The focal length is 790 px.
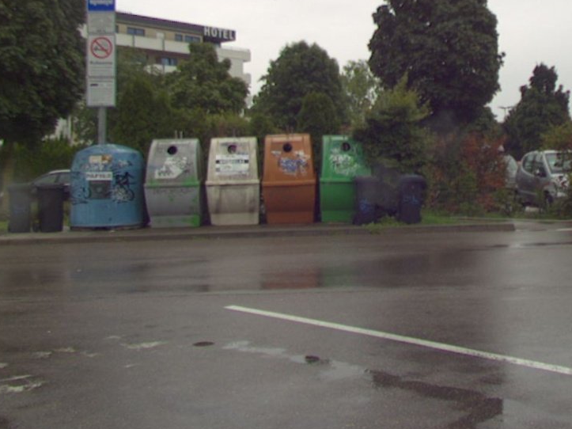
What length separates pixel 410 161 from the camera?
49.7 ft

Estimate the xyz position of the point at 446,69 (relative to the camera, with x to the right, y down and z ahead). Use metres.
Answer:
(3.83, -3.35, 18.31)

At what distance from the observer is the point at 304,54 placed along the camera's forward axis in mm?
60120

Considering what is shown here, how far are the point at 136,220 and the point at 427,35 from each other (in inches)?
324

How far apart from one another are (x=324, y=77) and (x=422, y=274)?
46216 millimetres

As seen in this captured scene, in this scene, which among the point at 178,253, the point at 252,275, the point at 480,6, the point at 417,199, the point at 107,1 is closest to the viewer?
the point at 178,253

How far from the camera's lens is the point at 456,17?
18.4 meters

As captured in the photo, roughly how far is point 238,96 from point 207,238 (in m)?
18.5

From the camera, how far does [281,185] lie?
15.1m

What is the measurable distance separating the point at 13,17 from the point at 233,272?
24.8ft

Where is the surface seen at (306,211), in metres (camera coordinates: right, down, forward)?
(0.42, -0.05, 15.38)

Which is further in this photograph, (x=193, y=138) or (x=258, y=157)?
(x=193, y=138)

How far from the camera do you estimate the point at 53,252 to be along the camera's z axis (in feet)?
44.1

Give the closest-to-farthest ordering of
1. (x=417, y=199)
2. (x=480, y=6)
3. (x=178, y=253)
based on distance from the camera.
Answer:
(x=178, y=253) → (x=417, y=199) → (x=480, y=6)

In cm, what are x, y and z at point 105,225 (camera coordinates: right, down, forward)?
(-334, 19, 1541)

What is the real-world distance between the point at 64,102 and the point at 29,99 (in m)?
1.10

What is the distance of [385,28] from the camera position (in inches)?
763

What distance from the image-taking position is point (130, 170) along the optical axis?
15665 mm

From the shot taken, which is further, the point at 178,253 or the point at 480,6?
the point at 480,6

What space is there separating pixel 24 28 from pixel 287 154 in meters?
6.73

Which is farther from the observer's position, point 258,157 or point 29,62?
point 29,62

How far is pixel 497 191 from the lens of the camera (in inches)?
755

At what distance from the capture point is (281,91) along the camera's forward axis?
59.7m
